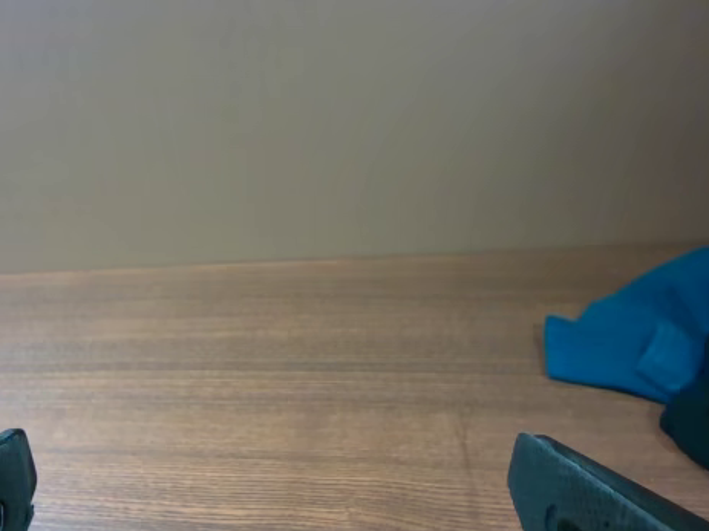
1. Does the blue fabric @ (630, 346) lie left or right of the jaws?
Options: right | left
right
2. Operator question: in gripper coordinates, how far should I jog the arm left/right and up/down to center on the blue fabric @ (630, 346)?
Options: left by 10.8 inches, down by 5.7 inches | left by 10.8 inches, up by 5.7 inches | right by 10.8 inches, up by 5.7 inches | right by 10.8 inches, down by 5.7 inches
right by 10.8 inches, down by 5.7 inches
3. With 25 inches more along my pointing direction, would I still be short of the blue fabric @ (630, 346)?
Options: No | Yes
No
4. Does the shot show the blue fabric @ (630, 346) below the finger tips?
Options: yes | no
no
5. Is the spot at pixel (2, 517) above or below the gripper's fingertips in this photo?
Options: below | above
below
